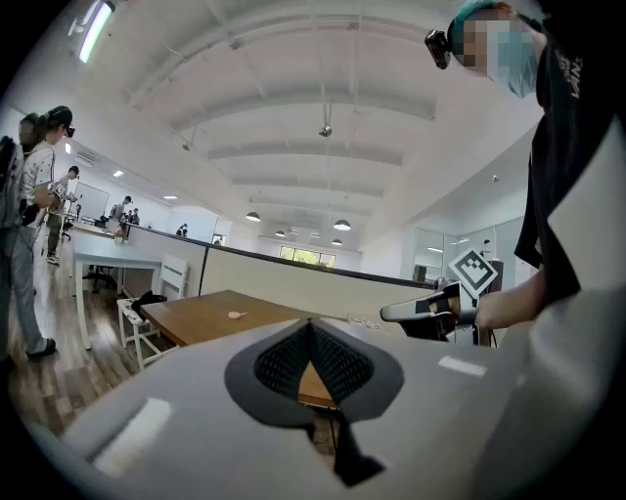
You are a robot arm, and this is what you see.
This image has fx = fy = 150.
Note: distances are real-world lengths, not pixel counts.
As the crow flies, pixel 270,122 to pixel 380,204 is 3.97 meters.
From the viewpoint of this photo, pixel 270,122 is 2.53 meters away.
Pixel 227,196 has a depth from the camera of 4.79 meters.
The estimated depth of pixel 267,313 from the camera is 0.69 meters.
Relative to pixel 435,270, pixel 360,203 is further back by 1.54 meters.
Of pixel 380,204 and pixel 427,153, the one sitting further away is pixel 380,204.
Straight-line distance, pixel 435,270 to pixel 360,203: 3.16 meters.
